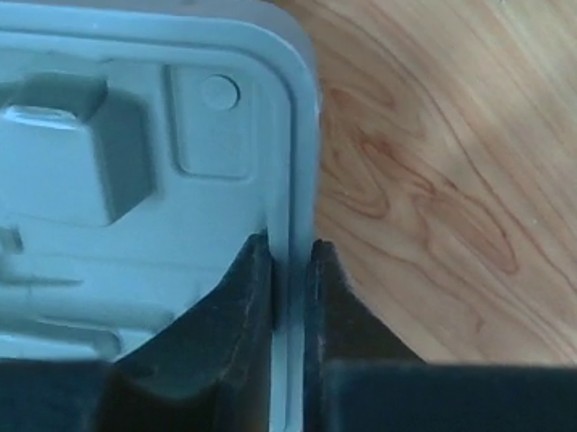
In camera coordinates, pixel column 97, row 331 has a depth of 17 cm.
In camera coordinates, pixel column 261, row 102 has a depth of 11 cm.
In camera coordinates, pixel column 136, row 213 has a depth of 15 cm.
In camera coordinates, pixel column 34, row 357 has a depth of 17 cm.
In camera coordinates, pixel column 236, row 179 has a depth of 14 cm.
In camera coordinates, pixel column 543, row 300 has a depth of 17 cm.
